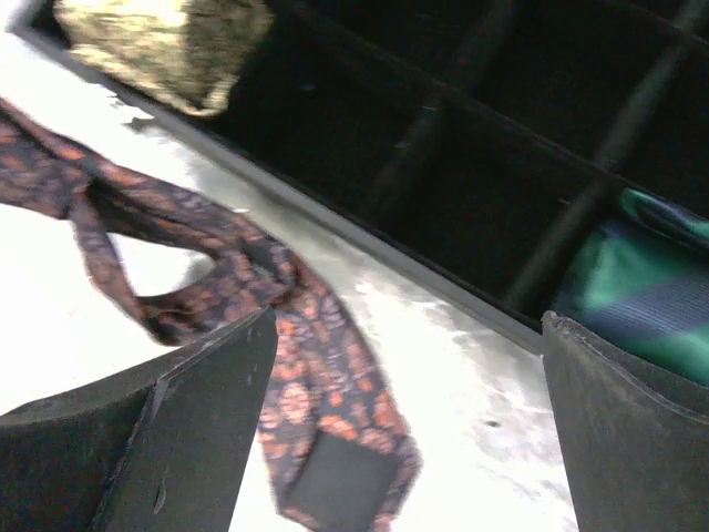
<question>In the photo, does the fabric at <348, 396> need to be moved right or left to come in line with the stationary gripper?</question>
<answer>right</answer>
<question>Measured perpendicular to the gripper's pointing axis, is the black divided box at <449, 124> more than 5 centimeters away?</question>
<answer>no</answer>
<question>The black divided box at <449, 124> doesn't move. Which direction in the frame, up or down, does the fabric at <348, 396> have to travel to reach it?</question>
<answer>up</answer>
